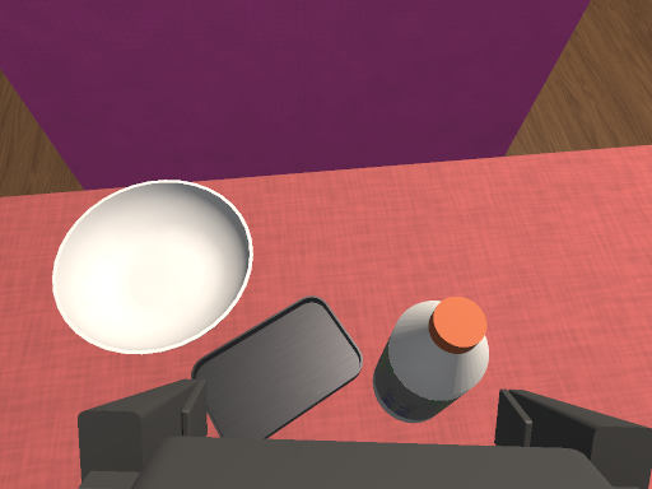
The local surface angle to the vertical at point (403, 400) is 0°.
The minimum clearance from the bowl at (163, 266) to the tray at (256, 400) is 0.7 inches.
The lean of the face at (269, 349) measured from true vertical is 90°.
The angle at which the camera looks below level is 61°.
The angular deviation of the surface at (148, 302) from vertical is 90°.
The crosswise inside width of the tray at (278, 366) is 3.0 inches.
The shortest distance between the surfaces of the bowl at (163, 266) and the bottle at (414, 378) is 4.8 inches.
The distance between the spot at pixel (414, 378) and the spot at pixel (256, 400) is 5.9 inches.
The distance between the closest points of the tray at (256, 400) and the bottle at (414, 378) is 0.4 inches.
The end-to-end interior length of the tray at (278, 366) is 4.9 inches.
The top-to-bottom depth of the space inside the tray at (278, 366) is 0.5 inches.
